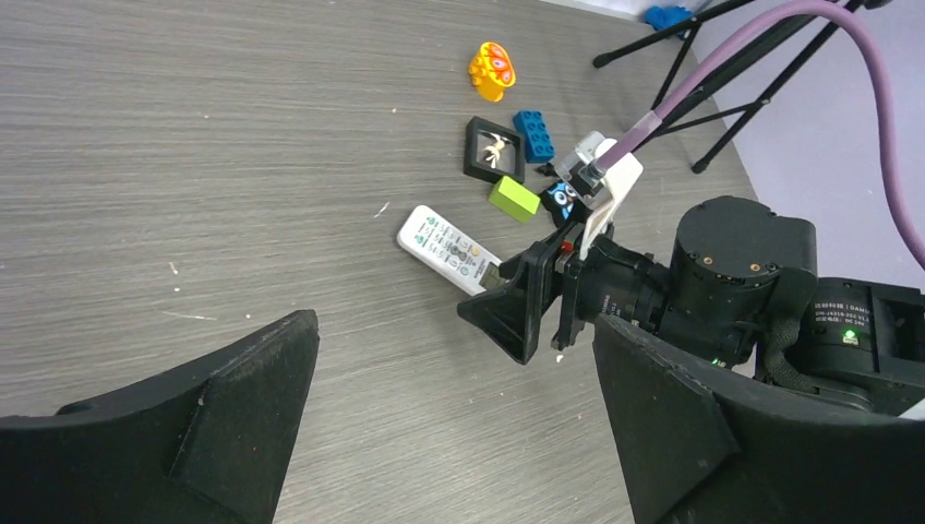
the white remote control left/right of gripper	left
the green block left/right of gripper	right
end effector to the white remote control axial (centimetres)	23.0
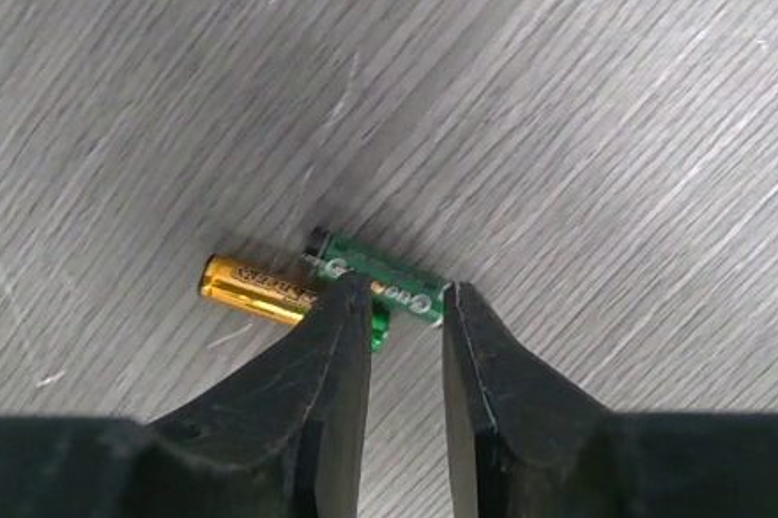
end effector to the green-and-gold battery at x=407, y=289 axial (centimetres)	1.4
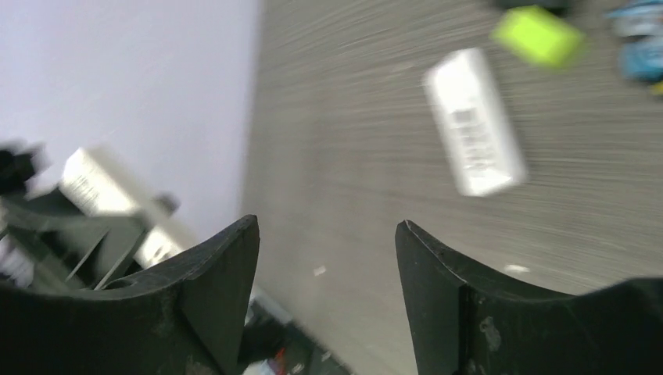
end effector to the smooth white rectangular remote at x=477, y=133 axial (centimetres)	13.1
